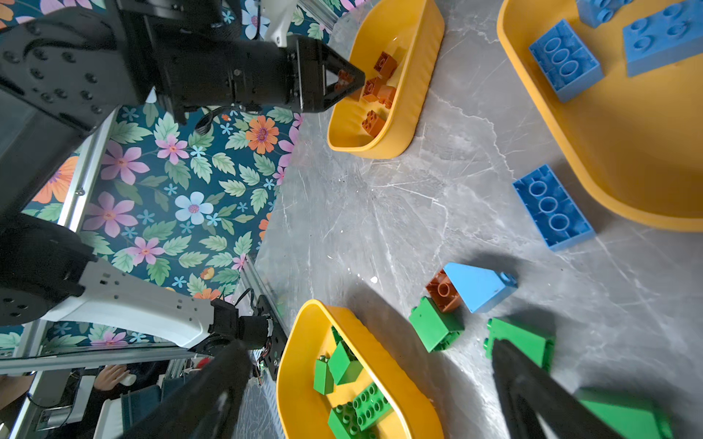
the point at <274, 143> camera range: 776 mm
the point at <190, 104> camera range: 217 mm
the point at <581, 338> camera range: 189 mm
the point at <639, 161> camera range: 184 mm
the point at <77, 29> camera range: 167 mm
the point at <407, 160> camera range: 368 mm
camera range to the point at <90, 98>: 183 mm
